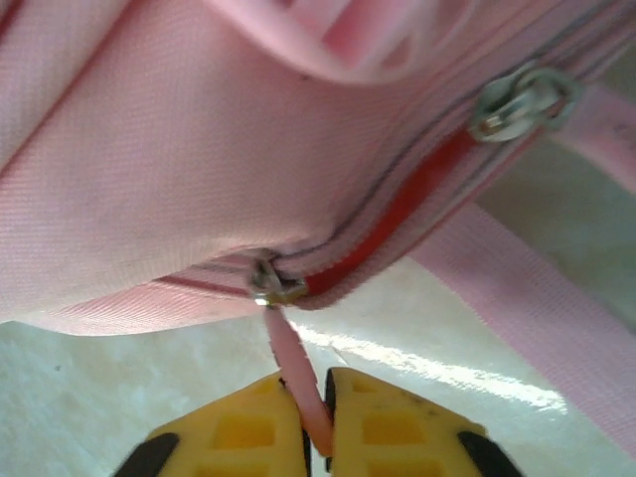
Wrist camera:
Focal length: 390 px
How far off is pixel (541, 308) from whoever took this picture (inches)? 4.2 in.
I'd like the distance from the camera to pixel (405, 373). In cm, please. 13.6 cm.
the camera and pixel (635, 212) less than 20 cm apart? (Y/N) Y.
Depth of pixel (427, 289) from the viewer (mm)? 127 mm.
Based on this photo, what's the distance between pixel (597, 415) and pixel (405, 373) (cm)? 5.5 cm.
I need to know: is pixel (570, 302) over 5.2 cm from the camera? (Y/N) Y.
